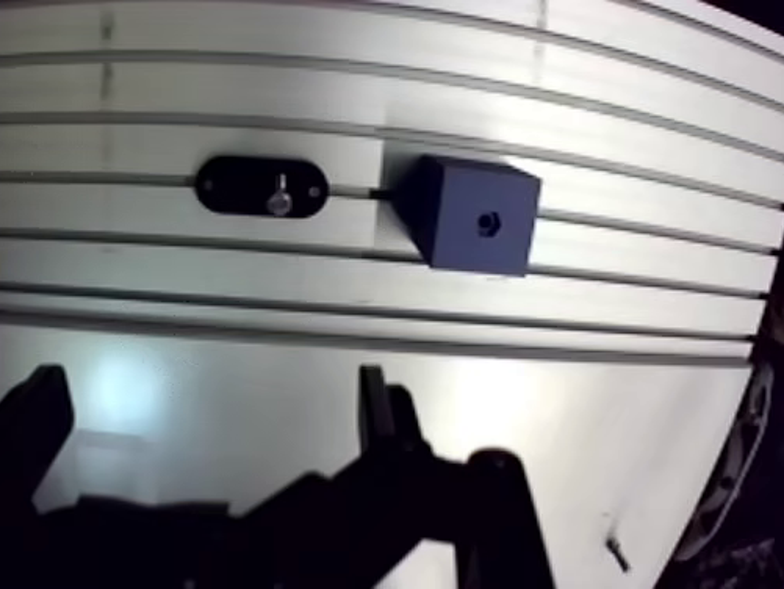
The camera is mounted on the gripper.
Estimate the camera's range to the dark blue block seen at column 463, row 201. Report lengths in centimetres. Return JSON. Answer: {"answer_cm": 40.7}
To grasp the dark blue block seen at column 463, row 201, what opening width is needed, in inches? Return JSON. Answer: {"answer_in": 3.0}
